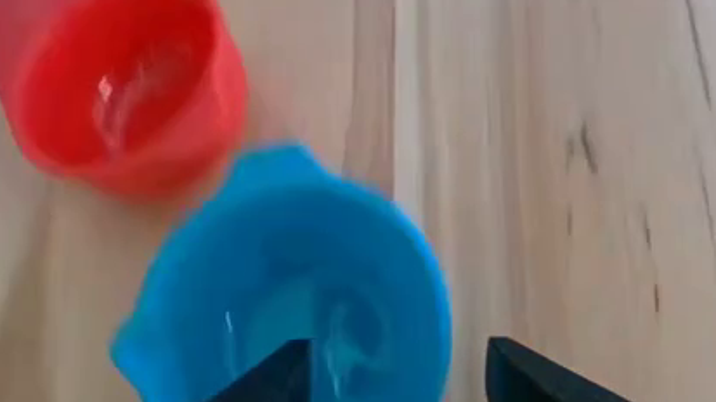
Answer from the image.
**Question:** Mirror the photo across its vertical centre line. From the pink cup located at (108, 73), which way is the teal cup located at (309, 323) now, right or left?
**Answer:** left

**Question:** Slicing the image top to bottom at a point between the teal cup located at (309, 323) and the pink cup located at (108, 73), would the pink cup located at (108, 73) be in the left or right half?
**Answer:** left

